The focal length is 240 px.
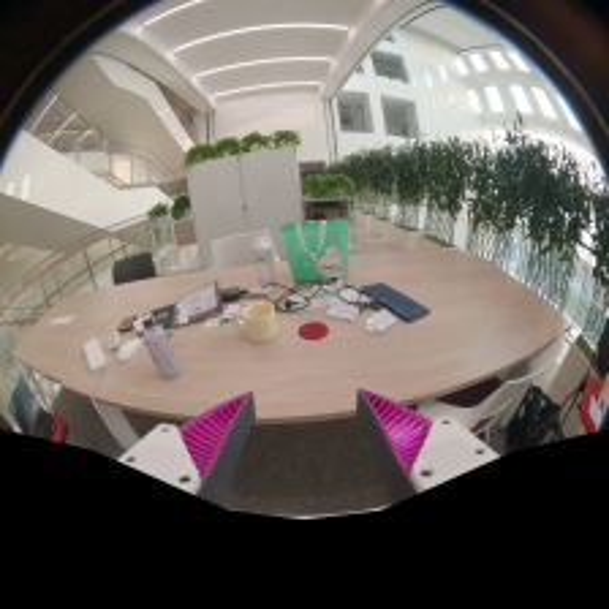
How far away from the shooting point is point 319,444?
130.7 centimetres

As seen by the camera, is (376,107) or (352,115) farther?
(352,115)

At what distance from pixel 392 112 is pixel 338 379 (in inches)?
294.15

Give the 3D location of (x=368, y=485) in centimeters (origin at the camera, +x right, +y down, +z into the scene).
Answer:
(35.5, 103.7, 101.2)

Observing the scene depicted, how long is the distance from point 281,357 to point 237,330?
0.21 m

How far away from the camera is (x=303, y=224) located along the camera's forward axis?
36.44 inches

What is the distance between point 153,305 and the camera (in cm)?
95.3

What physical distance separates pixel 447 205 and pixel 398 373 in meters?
2.93

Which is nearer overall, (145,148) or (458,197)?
(458,197)

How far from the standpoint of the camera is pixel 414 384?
0.48 meters

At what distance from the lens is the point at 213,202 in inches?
114.38

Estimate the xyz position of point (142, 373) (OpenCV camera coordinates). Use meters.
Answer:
(-0.478, 0.207, 0.550)

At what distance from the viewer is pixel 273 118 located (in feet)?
18.92

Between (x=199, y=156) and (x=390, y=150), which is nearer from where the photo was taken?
(x=199, y=156)

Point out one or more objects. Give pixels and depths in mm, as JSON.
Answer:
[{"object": "small red lid", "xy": [314, 333], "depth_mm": 697}, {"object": "dark tablet", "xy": [398, 300], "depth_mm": 800}, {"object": "pale cup", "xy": [259, 322], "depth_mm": 637}, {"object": "green bag", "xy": [316, 251], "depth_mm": 961}, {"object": "round wooden table", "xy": [409, 349], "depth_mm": 588}]

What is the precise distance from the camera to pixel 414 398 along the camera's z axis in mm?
447

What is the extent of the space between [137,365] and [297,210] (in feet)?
9.59

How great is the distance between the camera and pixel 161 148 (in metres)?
4.32
